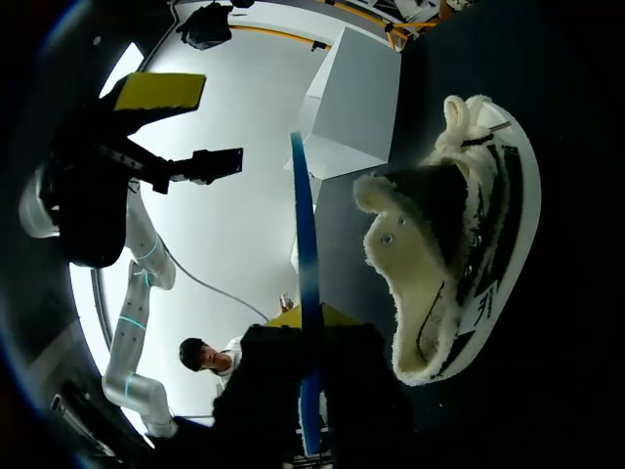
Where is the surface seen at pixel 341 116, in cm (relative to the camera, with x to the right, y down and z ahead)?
(4.3, -18.6, 28.8)

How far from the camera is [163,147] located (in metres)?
1.11

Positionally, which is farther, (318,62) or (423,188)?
(318,62)

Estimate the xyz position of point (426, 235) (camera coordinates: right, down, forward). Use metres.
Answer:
(0.048, 0.001, 0.080)

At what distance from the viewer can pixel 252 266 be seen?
1365mm

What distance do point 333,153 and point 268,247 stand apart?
1118 mm

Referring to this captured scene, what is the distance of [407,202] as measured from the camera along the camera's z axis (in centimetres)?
8.2

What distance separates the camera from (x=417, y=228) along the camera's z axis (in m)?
0.08

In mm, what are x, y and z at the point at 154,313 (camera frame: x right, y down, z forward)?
(-1265, 632, 1166)

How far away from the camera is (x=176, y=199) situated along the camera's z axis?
3.877ft

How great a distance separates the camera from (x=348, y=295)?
0.37 m

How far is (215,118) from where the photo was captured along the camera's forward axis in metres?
1.20

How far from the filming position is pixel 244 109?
1246 mm

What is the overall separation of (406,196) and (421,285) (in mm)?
105

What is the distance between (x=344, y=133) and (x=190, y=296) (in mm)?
1484

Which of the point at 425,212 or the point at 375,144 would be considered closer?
the point at 425,212

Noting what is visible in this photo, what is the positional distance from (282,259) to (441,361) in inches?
53.53

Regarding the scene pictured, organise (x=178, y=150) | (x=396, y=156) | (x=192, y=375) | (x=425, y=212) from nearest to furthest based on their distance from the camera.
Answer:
(x=425, y=212)
(x=396, y=156)
(x=178, y=150)
(x=192, y=375)

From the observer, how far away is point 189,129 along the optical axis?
3.788 ft

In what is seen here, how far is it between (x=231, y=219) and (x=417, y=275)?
132.9 cm

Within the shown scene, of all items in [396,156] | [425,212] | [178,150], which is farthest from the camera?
[178,150]

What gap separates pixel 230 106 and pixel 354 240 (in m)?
1.43

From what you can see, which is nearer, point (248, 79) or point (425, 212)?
point (425, 212)
